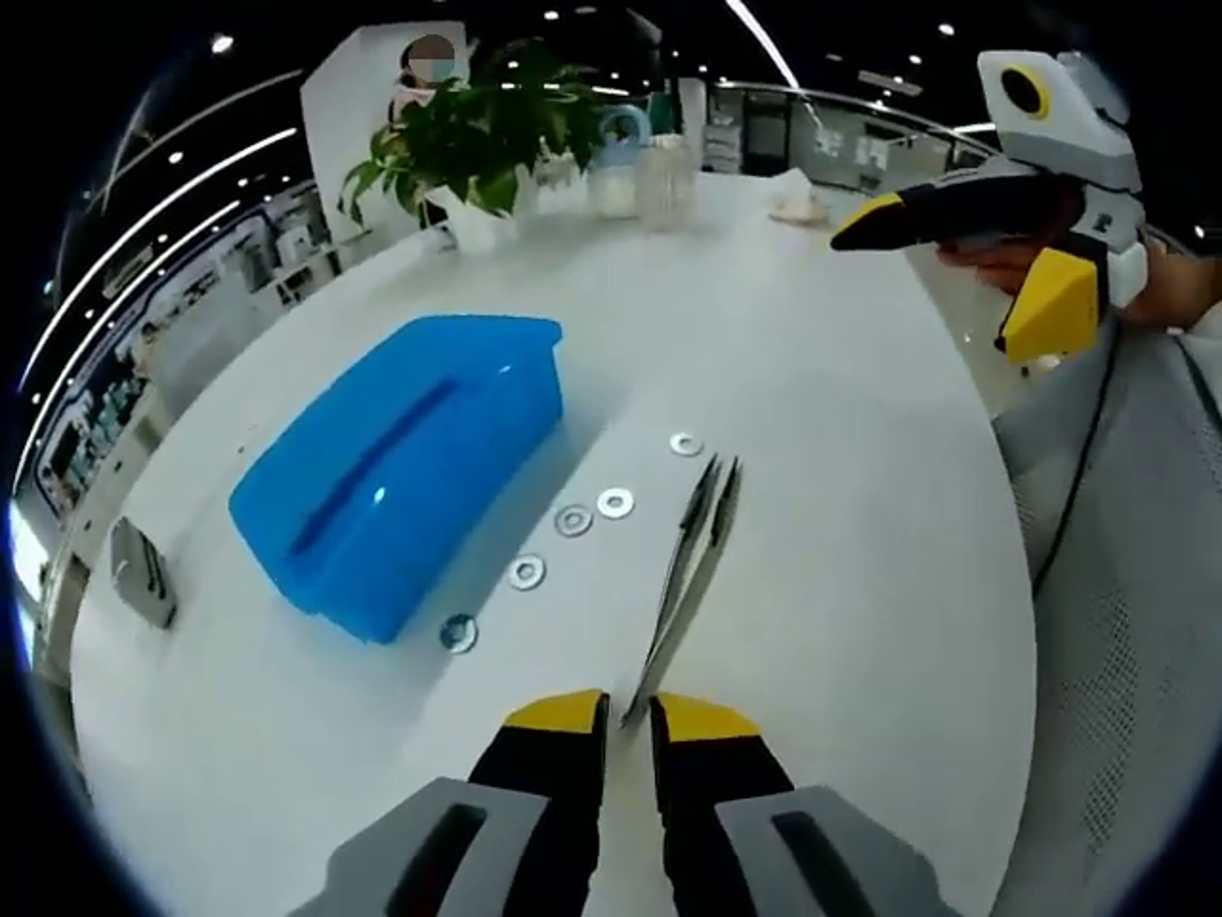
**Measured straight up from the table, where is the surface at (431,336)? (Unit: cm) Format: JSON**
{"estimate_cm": 4.0}

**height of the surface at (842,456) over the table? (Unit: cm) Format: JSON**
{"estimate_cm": 0.0}

